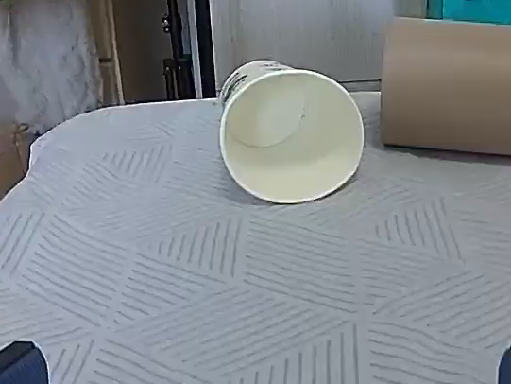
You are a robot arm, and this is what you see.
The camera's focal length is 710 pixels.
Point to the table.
[305, 320]
